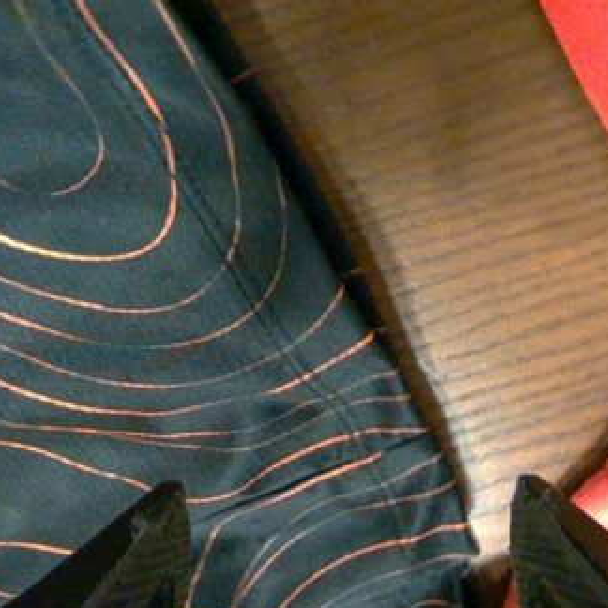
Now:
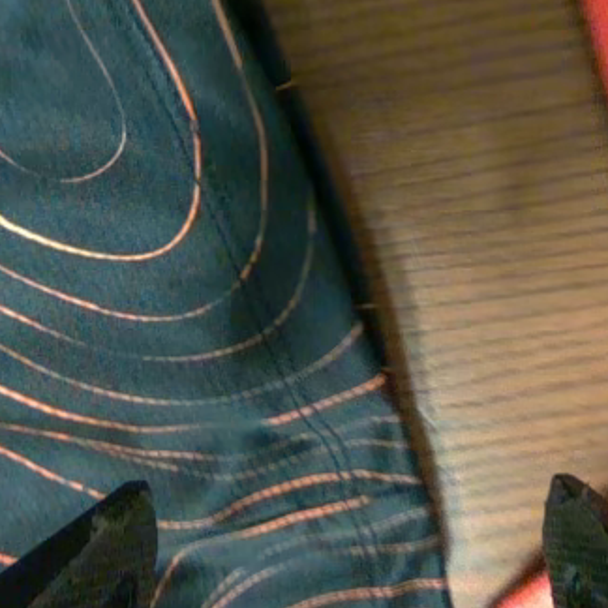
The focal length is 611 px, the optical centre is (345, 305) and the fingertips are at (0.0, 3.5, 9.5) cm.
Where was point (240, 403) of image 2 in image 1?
[244, 378]
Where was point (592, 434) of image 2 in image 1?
[592, 366]
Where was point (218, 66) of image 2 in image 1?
[174, 67]
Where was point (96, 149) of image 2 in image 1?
[78, 160]
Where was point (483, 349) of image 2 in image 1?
[472, 299]
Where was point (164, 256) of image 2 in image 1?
[154, 250]
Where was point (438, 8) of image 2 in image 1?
out of view
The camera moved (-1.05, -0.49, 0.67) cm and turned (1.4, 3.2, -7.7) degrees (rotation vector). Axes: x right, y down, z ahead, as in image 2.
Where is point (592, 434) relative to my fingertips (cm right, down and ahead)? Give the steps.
Same point in image 1: (592, 366)
Lens distortion: small
Corrected for the turn = (592, 366) rotated by (-1.4, -3.2, 7.7) degrees = (543, 409)
Parallax in x = 543 - 592 = -49 px
Pixels from centre = 543 - 345 = 198 px
Depth = (focal length * move right - pixels from centre * move ahead) / parallax = (611 * (-1.05) - 198 * 0.67) / (-49) = (-641.55 - 132.66) / (-49) = -774.21 / (-49) = 15.8 cm
Right of the camera = (x - centre x) * depth / focal length = (592 - 345) * 15.8 / 611 = 6.4 cm
Down from the camera = (y - centre y) * depth / focal length = (434 - 305) * 15.8 / 611 = 3.3 cm
Offset = (right, down, depth) - fingertips = (6.4, 3.3, 15.8) - (0.0, 3.5, 9.5) = (6.4, -0.2, 6.3) cm
Would closing now pinch that exact spot? no
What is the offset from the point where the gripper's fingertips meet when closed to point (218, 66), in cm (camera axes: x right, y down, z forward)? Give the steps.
Same point in image 1: (174, 67)
Lens distortion: small
Corrected for the turn = (174, 67) rotated by (-1.4, -3.2, 7.7) degrees = (171, 57)
Parallax in x = 171 - 218 = -47 px
Pixels from centre = 171 - 345 = -174 px
Depth = (focal length * move right - pixels from centre * move ahead) / parallax = (611 * (-1.05) - (-174) * 0.67) / (-47) = (-641.55 - (-116.58)) / (-47) = -524.97 / (-47) = 11.2 cm
Right of the camera = (x - centre x) * depth / focal length = (218 - 345) * 11.2 / 611 = -2.3 cm
Down from the camera = (y - centre y) * depth / focal length = (66 - 305) * 11.2 / 611 = -4.4 cm
Offset = (right, down, depth) - fingertips = (-2.3, -4.4, 11.2) - (0.0, 3.5, 9.5) = (-2.3, -7.9, 1.7) cm
Would closing now pinch that exact spot? no
